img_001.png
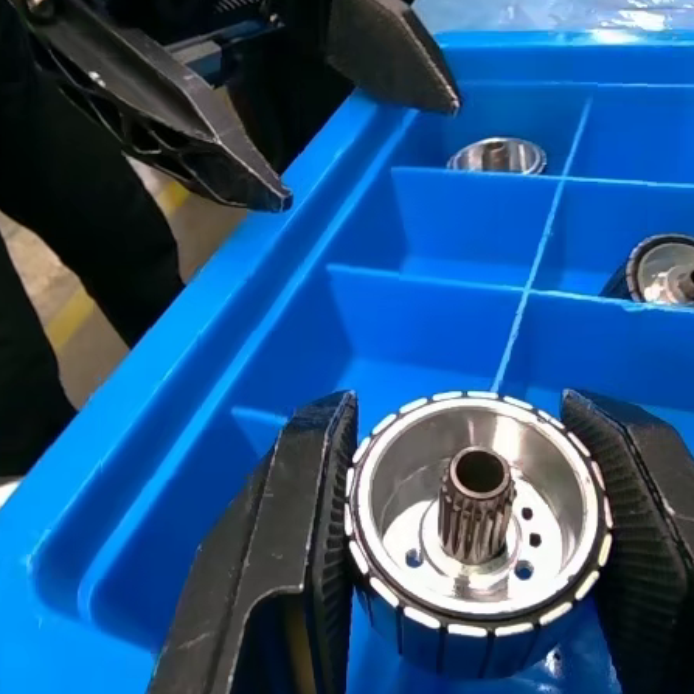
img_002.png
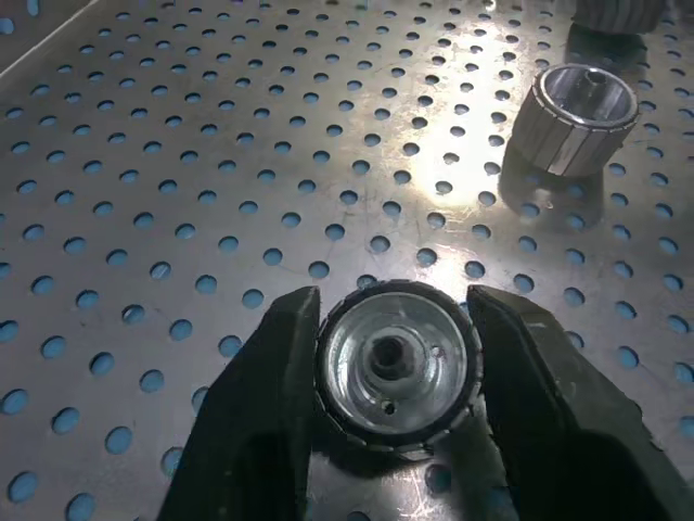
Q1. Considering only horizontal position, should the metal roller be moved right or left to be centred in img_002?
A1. left

